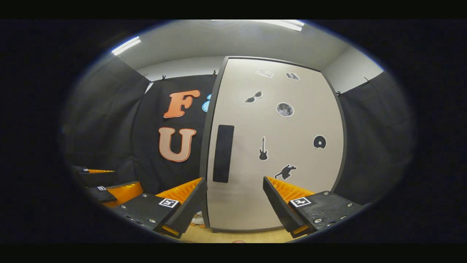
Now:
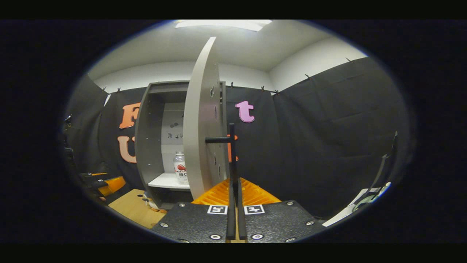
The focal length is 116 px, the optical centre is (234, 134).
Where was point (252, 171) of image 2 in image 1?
hidden
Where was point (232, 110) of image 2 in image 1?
hidden
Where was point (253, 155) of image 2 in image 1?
hidden
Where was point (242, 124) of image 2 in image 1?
hidden
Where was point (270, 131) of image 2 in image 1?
hidden
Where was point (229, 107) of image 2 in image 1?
hidden
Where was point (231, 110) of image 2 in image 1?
hidden
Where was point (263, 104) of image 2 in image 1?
hidden
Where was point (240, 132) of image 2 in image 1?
hidden
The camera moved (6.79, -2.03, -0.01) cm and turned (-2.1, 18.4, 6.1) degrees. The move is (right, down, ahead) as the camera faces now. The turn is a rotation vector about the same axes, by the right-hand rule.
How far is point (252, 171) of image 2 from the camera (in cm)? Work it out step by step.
Same point in image 1: hidden, so can't triangulate
Depth ≈ 104.2 cm
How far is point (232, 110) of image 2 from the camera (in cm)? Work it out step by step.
Same point in image 1: hidden, so can't triangulate
Depth ≈ 108.5 cm
